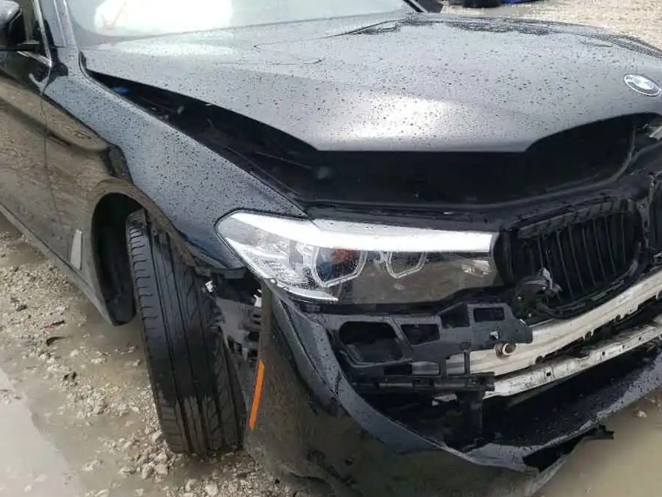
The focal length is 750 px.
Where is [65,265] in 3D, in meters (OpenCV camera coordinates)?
(-0.98, 0.06, 2.76)

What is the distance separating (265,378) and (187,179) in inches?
21.9

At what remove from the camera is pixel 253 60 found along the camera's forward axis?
224cm

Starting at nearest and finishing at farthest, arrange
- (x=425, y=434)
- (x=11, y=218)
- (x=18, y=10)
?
1. (x=425, y=434)
2. (x=18, y=10)
3. (x=11, y=218)

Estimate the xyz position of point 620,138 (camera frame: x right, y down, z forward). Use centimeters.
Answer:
(78, -30, 203)

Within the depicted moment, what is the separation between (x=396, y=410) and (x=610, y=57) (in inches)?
48.9

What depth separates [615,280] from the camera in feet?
6.50

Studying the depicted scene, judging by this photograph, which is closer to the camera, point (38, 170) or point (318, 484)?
point (318, 484)

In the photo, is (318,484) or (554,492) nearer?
(318,484)

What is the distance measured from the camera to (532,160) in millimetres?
1889

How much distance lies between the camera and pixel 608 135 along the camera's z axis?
199 centimetres

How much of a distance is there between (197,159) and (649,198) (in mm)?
1197

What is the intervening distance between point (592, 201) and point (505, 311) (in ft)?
1.30

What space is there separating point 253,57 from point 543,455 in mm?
1398

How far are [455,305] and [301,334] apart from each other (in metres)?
0.36

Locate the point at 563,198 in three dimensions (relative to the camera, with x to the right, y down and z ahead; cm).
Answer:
(57, -12, 185)

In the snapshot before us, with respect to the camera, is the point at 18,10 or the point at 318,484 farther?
the point at 18,10

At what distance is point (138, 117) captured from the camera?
7.08 ft

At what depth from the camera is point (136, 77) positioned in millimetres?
2261

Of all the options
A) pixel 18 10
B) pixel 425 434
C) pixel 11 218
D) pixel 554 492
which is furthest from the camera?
pixel 11 218

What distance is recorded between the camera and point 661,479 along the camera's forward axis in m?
2.25

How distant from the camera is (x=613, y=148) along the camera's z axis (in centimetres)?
203

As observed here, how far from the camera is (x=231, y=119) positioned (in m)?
1.99
